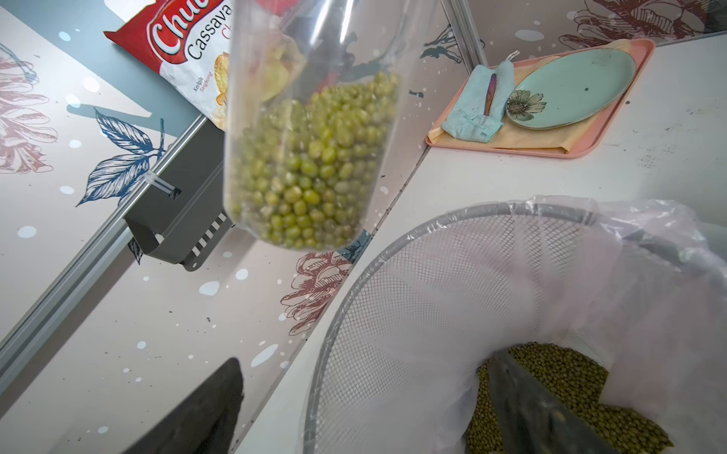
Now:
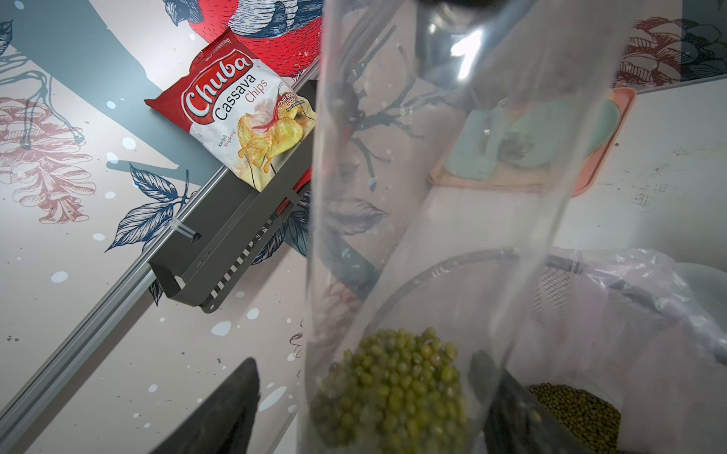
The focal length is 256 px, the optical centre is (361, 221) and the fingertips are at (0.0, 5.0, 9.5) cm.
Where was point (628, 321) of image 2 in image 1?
[641, 275]
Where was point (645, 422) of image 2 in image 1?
[635, 379]
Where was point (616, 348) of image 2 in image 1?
[619, 305]
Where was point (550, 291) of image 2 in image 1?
[553, 246]
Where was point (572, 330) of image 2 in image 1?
[571, 288]
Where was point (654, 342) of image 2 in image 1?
[668, 297]
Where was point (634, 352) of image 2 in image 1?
[640, 309]
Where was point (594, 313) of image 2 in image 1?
[601, 268]
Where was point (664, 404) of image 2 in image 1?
[664, 362]
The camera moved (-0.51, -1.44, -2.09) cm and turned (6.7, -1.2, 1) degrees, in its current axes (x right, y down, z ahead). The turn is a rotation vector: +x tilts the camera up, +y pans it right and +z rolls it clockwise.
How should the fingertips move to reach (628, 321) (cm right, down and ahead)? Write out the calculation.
Match in image 1: (641, 275)
Lens distortion: small
Without the rotation = (641, 275) rotated by (-6.7, 1.2, -1) degrees = (664, 304)
Parallax in x = 664 − 628 = 36 px
Pixels from centre = 664 − 361 = 303 px
Depth = (focal length × move right − pixels from centre × move ahead) / parallax = (256 × (-0.51) − 303 × (-2.09)) / 36 = (-130.56 − (-633.27)) / 36 = 502.71 / 36 = 14.0 cm
Right of the camera ≈ 14.6 cm
Down from the camera ≈ 5.1 cm
Offset = (right, down, depth) − fingertips = (14.6, 5.1, 14.0) − (0.0, 5.0, 9.5) = (14.6, 0.1, 4.5) cm
Between the fingers? no
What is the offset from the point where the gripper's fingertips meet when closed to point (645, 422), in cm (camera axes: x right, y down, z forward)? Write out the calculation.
Match in image 1: (635, 379)
Lens distortion: small
Without the rotation = (635, 379) rotated by (-6.7, 1.2, -1) degrees = (675, 423)
Parallax in x = 675 − 645 = 30 px
Pixels from centre = 675 − 361 = 314 px
Depth = (focal length × move right − pixels from centre × move ahead) / parallax = (256 × (-0.51) − 314 × (-2.09)) / 30 = (-130.56 − (-656.26)) / 30 = 525.7 / 30 = 17.5 cm
Right of the camera ≈ 19.5 cm
Down from the camera ≈ 13.0 cm
Offset = (right, down, depth) − fingertips = (19.5, 13.0, 17.5) − (0.0, 5.0, 9.5) = (19.5, 8.0, 8.0) cm
Between the fingers? no
